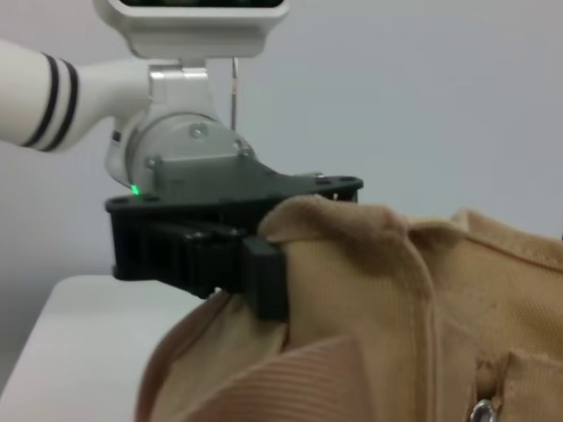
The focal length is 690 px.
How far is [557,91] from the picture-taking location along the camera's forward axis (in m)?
0.80

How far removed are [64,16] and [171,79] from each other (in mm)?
447

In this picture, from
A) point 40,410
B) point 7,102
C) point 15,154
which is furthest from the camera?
point 15,154

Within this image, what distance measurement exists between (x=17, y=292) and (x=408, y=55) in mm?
518

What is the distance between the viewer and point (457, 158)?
0.82 meters

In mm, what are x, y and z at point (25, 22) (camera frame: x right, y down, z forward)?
(-256, -190, 715)

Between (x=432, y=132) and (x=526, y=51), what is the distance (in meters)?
0.14

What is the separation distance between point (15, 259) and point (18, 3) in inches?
10.86

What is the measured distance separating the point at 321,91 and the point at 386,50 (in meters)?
0.09

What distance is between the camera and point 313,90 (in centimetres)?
77.5

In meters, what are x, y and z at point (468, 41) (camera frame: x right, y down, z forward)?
(0.210, -0.191, 0.771)

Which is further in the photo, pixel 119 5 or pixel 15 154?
pixel 15 154

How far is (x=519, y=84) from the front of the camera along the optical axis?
0.80 metres

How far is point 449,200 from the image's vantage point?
84.2 cm

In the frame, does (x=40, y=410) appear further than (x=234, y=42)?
Yes

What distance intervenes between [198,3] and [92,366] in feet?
1.43

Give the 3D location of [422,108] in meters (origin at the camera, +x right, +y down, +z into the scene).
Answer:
(0.164, -0.119, 0.795)

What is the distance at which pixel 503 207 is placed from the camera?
0.85m

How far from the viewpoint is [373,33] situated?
29.82 inches

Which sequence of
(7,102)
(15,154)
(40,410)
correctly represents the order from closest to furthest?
1. (7,102)
2. (40,410)
3. (15,154)

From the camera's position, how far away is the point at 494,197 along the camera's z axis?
84.5cm

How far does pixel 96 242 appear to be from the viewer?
2.600 feet

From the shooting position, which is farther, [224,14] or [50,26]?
[50,26]
